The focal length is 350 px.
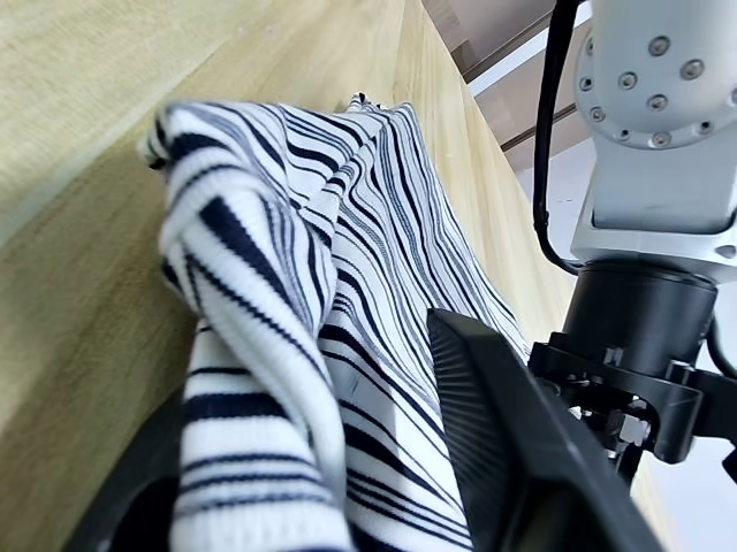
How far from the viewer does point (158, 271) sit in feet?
0.291

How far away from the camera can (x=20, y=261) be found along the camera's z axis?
0.069 m

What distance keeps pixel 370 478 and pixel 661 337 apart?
12.2 cm

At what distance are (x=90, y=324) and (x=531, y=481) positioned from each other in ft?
0.292

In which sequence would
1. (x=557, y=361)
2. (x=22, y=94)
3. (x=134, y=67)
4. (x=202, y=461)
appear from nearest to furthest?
(x=202, y=461) → (x=22, y=94) → (x=134, y=67) → (x=557, y=361)

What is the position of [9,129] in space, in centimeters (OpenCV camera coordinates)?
(-7.8, -3.7, 7.4)

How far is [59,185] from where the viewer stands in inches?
3.09

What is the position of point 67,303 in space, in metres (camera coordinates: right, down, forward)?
(-0.062, 0.001, 0.073)

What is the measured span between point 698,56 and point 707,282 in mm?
82

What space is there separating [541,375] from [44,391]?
0.168m

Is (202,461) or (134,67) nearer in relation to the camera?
(202,461)

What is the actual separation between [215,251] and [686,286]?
16.9 centimetres

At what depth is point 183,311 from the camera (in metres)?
0.090

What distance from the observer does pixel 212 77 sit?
0.135 meters

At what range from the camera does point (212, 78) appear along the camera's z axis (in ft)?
0.443

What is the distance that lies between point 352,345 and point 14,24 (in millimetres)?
123

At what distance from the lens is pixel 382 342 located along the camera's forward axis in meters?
0.133

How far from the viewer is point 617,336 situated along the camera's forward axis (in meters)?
0.140

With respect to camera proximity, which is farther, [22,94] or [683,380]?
[683,380]

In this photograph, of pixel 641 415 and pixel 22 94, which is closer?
pixel 22 94

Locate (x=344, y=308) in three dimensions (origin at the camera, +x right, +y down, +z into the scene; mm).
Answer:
(-8, 4, 122)

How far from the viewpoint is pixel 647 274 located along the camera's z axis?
0.466ft

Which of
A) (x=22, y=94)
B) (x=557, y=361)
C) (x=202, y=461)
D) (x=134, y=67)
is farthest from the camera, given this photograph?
(x=557, y=361)
